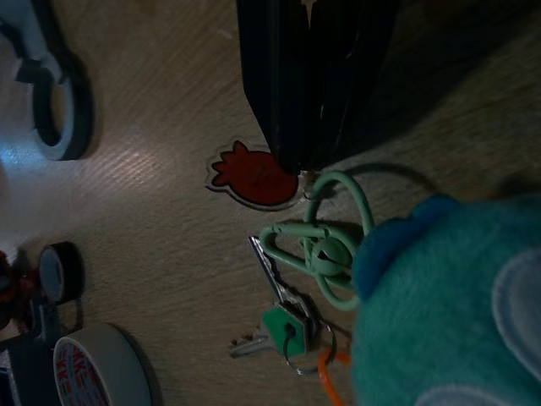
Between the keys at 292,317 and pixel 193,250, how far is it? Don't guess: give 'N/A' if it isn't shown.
I get 0.062 meters.

